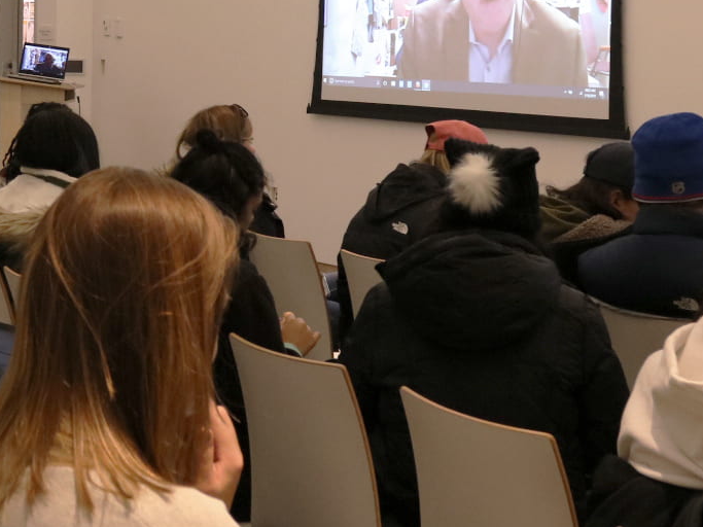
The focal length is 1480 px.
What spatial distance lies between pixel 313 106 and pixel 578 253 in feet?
17.1

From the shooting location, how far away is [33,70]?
413 inches

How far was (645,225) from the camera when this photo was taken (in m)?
3.45

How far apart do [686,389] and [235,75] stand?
7918 millimetres

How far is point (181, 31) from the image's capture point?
10.1 m

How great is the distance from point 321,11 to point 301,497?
6.22 m

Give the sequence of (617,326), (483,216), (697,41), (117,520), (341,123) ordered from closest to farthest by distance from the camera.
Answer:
(117,520)
(483,216)
(617,326)
(697,41)
(341,123)

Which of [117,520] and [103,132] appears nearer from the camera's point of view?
[117,520]

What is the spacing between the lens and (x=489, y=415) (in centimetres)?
275

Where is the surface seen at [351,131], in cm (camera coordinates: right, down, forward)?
(0, -78, 876)

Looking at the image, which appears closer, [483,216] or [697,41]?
[483,216]

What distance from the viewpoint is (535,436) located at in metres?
2.31

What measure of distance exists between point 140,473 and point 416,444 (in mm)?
1293

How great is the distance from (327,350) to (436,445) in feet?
5.33

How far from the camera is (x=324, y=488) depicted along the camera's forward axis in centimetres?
287

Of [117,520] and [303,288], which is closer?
[117,520]

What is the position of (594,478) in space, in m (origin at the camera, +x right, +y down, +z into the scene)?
(0.34, 0.30, 2.19)

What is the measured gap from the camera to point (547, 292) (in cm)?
271

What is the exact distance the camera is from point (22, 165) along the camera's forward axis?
3.72 metres

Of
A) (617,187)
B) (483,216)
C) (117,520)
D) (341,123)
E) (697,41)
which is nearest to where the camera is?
(117,520)

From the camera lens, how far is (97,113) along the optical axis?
11063mm

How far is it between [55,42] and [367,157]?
341cm

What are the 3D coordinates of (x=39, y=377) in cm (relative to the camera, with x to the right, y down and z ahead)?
(-29, 11, 137)
